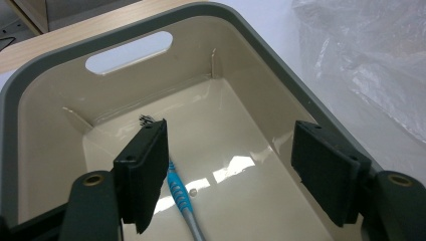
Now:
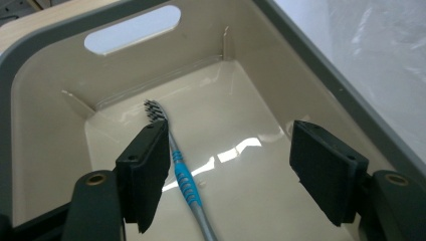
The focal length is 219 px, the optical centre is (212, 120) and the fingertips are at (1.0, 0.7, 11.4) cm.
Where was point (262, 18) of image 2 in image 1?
[243, 42]
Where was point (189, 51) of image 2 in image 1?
[180, 71]
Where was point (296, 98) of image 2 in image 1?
[278, 115]
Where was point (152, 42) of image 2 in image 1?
[146, 63]
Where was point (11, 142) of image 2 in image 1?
[17, 154]
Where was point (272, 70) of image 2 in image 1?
[255, 88]
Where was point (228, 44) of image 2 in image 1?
[216, 64]
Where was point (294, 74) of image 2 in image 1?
[273, 92]
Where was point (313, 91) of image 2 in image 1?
[290, 107]
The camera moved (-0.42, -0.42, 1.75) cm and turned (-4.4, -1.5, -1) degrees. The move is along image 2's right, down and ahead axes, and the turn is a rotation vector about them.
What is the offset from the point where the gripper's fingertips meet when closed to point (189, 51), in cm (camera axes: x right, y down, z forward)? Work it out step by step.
In image 1: (180, 71)
Lens distortion: small
Without the rotation = (180, 71) rotated by (4.4, 1.5, 1) degrees = (186, 53)
Shift in x = 186 − 189 = -3 px, too small to triangulate
Depth ≈ 22.2 cm
Right of the camera = (x − centre x) × depth ÷ focal length = (189 − 212) × 22.2 ÷ 219 = -2.3 cm
Down from the camera = (y − centre y) × depth ÷ focal length = (51 − 120) × 22.2 ÷ 219 = -7.0 cm
Offset = (right, down, depth) − fingertips = (-2.3, -7.0, 22.2) − (1.0, 0.7, 11.4) = (-3.3, -7.7, 10.8) cm
Between the fingers? no
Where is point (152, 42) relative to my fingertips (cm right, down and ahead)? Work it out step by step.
In image 1: (146, 63)
Lens distortion: small
Without the rotation = (146, 63) rotated by (4.4, 1.5, 1) degrees = (152, 44)
Shift in y = 44 − 42 = 2 px, too small to triangulate
Depth ≈ 20.0 cm
Right of the camera = (x − centre x) × depth ÷ focal length = (152 − 212) × 20.0 ÷ 219 = -5.5 cm
Down from the camera = (y − centre y) × depth ÷ focal length = (42 − 120) × 20.0 ÷ 219 = -7.1 cm
Offset = (right, down, depth) − fingertips = (-5.5, -7.1, 20.0) − (1.0, 0.7, 11.4) = (-6.5, -7.8, 8.6) cm
Between the fingers? no
